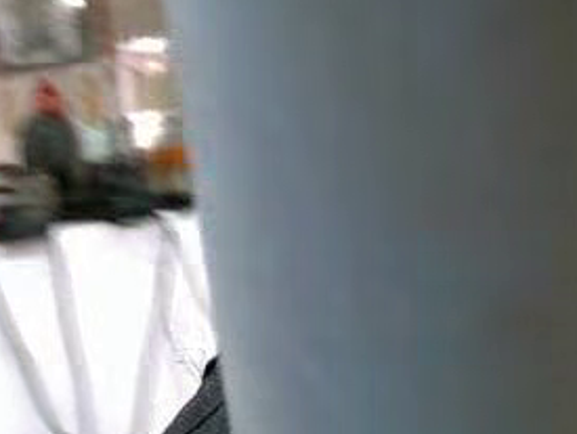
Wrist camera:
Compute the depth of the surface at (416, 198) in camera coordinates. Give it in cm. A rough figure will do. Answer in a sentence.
The picture puts the surface at (416, 198) at a depth of 5 centimeters.
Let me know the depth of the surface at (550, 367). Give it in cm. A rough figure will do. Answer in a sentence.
The distance from the camera to the surface at (550, 367) is 5 centimeters.
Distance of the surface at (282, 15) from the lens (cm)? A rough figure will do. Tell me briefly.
The depth at the surface at (282, 15) is 5 centimeters.
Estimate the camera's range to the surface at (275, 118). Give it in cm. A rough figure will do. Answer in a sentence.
The estimated depth of the surface at (275, 118) from the camera is 5 centimeters.
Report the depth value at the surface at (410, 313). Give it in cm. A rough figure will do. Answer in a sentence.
The distance between the camera and the surface at (410, 313) comes out to 5 centimeters.
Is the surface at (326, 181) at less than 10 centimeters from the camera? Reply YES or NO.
YES.
